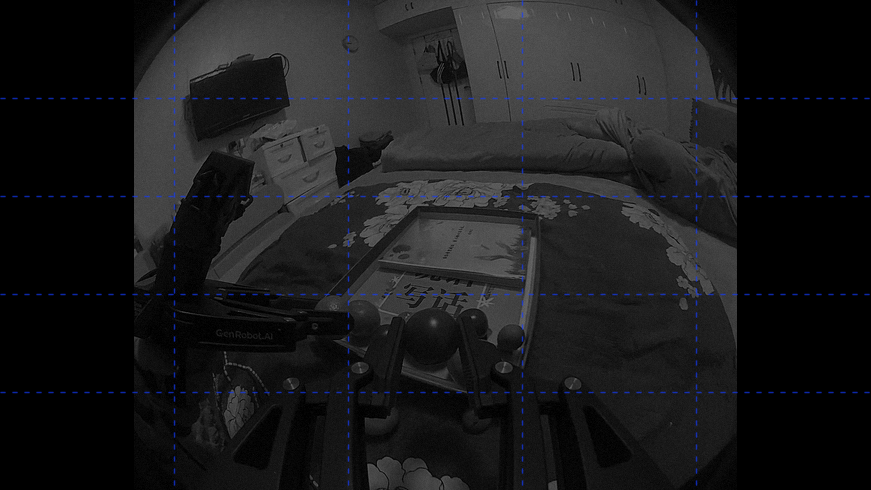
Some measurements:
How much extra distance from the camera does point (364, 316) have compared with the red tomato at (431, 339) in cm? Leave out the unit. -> 12.0
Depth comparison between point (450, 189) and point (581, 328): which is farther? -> point (450, 189)
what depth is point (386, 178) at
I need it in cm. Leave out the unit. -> 76.9
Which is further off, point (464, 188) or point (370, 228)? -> point (464, 188)
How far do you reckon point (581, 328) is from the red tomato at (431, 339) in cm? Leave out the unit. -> 18.0
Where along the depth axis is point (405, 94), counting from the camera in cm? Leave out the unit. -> 258.8
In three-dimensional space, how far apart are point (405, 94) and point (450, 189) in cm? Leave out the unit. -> 304.2
